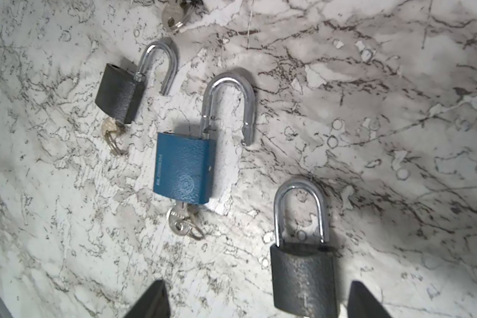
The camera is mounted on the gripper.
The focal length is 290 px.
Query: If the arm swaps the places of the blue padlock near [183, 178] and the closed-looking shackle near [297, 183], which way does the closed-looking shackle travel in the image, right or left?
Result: Left.
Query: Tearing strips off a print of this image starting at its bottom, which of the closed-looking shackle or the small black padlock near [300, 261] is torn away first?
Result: The small black padlock.
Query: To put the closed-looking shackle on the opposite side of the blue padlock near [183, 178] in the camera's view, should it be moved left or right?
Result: Left.
